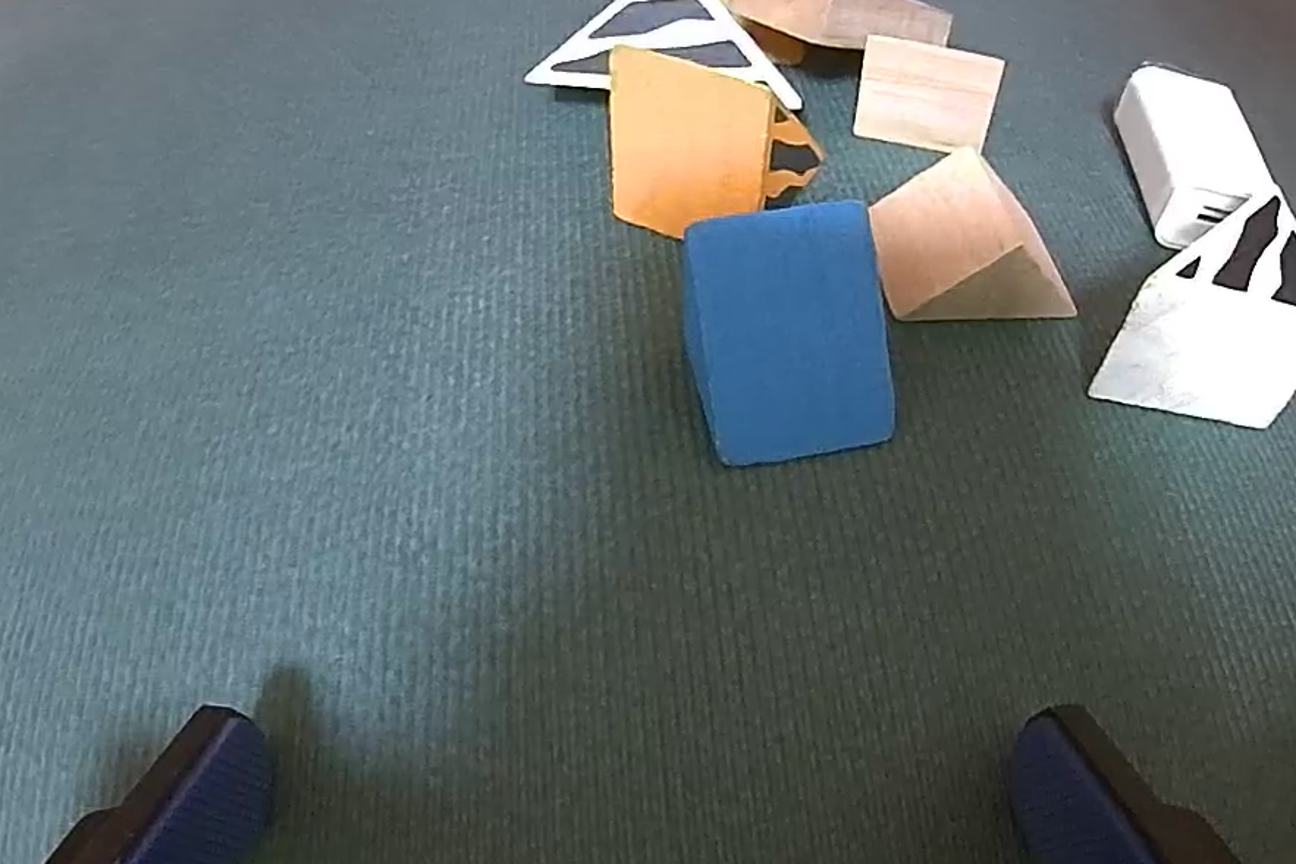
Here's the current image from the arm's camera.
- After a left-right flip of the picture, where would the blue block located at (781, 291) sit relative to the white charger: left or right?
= right
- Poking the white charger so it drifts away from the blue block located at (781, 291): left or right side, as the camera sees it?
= left
